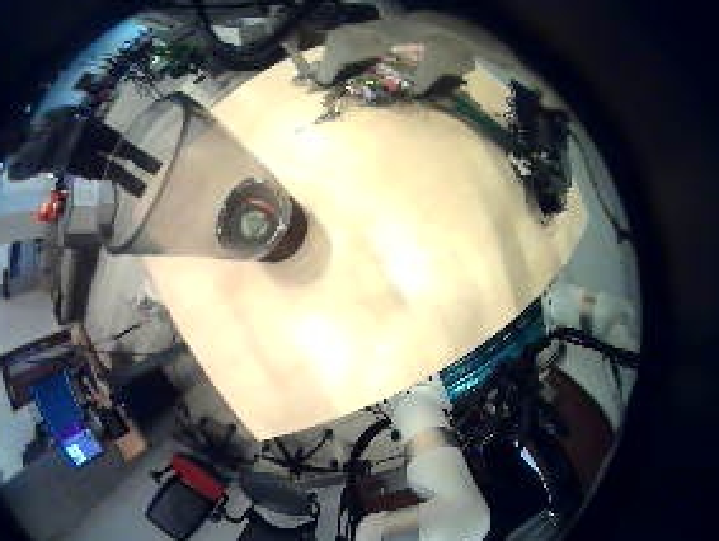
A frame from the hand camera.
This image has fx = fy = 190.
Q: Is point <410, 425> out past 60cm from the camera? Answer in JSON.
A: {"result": false}
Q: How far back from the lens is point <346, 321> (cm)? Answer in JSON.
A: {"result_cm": 31.2}
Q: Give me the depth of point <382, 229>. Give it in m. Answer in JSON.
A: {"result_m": 0.317}
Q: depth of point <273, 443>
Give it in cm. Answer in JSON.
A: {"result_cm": 101.8}
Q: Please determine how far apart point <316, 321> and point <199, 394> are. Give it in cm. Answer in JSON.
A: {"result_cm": 172.1}
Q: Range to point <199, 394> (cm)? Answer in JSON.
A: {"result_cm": 99.5}
